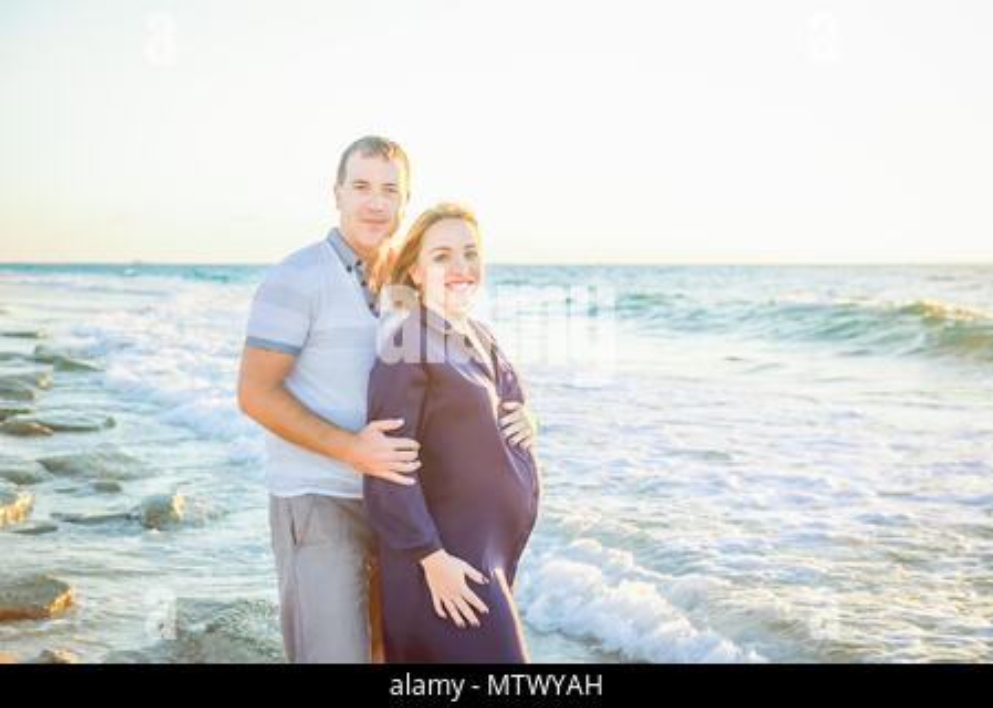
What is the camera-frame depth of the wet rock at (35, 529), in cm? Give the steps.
Opposite edges: (12, 532), (58, 525)
Real size parallel to the image plane ~ 31.2 cm
Apparent size = sqrt((58 - 12)**2 + (532 - 525)**2) = 47 px
Focal length ~ 920 px
Depth = focal length * real size / apparent size = 920 * 31.2 / 47 = 610.7 cm
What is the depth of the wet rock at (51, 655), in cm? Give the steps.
Opposite edges: (26, 659), (78, 660)
Real size parallel to the image plane ~ 23.7 cm
Apparent size = sqrt((78 - 26)**2 + (660 - 659)**2) = 52 px
Depth = focal length * real size / apparent size = 920 * 23.7 / 52 = 419.3 cm
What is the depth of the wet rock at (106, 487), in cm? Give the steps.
Opposite edges: (92, 486), (122, 487)
Real size parallel to the image plane ~ 23.8 cm
Apparent size = sqrt((122 - 92)**2 + (487 - 486)**2) = 30 px
Depth = focal length * real size / apparent size = 920 * 23.8 / 30 = 729.9 cm
